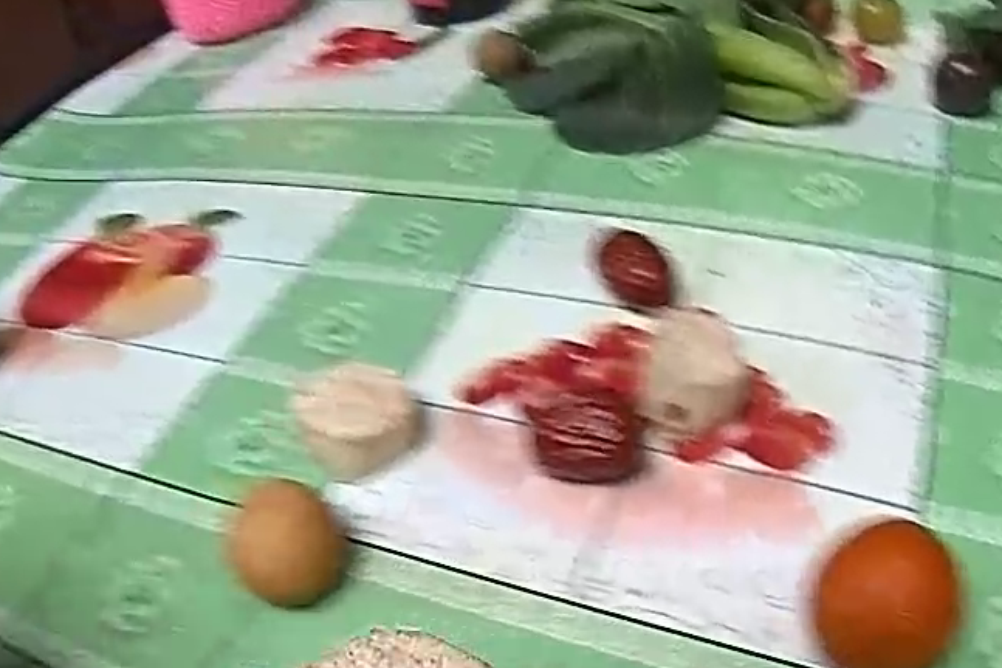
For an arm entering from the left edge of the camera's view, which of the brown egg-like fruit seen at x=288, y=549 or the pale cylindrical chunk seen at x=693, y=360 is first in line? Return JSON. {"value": "the brown egg-like fruit"}
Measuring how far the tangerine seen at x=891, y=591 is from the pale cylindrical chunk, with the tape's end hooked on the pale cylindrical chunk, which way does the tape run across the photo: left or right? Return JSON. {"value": "right"}
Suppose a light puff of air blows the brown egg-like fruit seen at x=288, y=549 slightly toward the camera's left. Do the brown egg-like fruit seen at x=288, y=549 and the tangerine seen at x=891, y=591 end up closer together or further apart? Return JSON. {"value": "further apart"}
